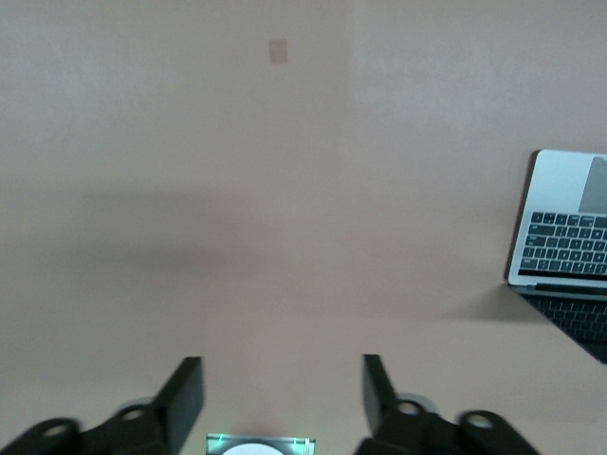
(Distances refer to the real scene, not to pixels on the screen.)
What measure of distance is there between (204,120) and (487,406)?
0.67 metres

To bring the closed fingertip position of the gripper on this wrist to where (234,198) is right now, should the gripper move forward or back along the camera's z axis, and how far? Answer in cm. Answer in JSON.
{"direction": "forward", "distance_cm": 38.0}

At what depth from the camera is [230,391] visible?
631mm

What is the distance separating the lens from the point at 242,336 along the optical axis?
0.60 meters

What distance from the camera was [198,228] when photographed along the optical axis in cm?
55.6

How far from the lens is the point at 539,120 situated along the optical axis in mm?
521

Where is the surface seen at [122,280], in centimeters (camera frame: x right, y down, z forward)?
(-28.9, 7.6, 57.6)

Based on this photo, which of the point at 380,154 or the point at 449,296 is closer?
the point at 380,154

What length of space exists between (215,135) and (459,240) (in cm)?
39.7

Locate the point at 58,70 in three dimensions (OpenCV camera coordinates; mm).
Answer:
(-338, -220, 496)

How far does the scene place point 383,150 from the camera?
1.735 feet

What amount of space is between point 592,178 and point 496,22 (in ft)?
0.88

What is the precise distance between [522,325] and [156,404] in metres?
0.64

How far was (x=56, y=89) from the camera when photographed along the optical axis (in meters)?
0.50

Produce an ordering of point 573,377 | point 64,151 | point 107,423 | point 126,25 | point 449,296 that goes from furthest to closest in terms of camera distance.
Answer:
point 573,377 → point 449,296 → point 64,151 → point 126,25 → point 107,423

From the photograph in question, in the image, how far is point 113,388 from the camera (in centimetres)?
62.7

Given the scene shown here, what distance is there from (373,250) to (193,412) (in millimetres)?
451

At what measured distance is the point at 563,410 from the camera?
2.134 ft

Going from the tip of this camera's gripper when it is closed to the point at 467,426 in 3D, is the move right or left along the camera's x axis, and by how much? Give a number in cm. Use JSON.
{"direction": "right", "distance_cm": 5.5}

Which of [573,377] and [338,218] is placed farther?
[573,377]

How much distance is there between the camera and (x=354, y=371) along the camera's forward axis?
0.62 metres

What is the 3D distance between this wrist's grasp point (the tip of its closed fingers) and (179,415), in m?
0.05

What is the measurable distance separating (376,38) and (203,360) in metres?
0.56

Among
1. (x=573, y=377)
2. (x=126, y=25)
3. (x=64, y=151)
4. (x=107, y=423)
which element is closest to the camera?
(x=107, y=423)

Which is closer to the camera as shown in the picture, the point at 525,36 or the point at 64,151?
the point at 525,36

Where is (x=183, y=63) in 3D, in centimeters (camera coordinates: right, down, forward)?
(-16.7, -22.8, 49.6)

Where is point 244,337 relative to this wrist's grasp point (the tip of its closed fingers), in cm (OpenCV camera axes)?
(-9.2, 11.3, 44.0)
